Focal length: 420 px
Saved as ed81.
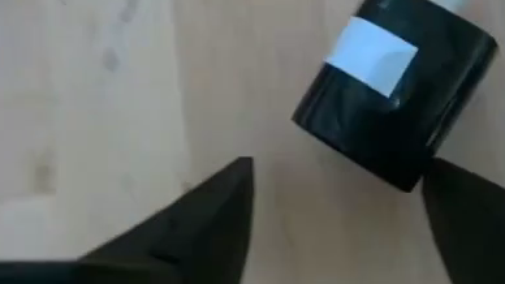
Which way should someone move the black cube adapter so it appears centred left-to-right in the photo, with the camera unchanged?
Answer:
left
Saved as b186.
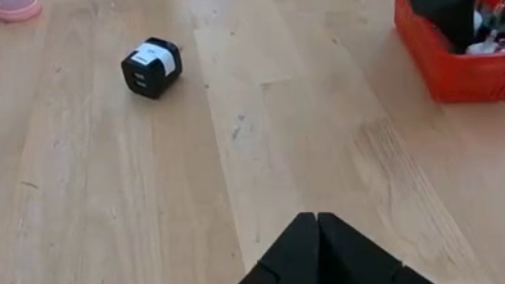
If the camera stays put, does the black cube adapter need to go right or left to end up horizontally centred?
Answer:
right
